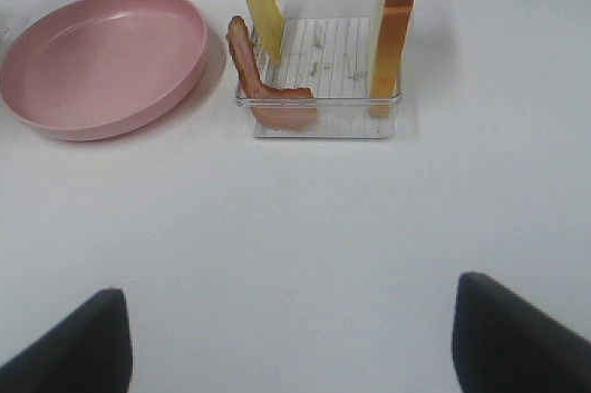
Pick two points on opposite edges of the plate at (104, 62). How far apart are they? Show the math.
True size ≈ 19.8 cm
Edges: (3, 100), (207, 32)
Size in the image = √((207 − 3)² + (100 − 32)²) = 215 px
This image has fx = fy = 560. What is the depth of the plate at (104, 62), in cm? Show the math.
Distance = focal length × true size / size in the image = 560 × 19.8 / 215 = 51.6 cm
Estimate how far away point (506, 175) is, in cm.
42.7
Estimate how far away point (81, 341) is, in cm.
9.5
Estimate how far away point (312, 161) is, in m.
0.460
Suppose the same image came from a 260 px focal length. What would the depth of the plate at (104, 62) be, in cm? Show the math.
Distance = focal length × true size / size in the image = 260 × 19.8 / 215 = 23.9 cm
